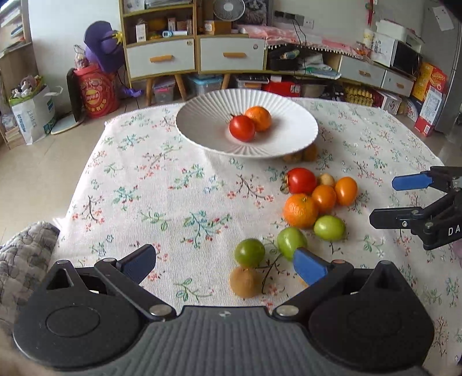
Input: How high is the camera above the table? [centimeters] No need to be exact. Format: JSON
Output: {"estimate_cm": 18}
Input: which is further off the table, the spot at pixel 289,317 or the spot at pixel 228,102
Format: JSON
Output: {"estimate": "spot at pixel 289,317"}
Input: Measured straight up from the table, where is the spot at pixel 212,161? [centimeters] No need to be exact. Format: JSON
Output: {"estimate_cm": 0}
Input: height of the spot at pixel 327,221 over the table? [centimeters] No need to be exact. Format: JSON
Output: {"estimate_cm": 2}
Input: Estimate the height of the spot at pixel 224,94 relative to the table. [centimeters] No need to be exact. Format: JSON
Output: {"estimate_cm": 4}
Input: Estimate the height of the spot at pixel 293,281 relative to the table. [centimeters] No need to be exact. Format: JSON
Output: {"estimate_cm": 0}
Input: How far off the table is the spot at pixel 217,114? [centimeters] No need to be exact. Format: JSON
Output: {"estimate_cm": 2}
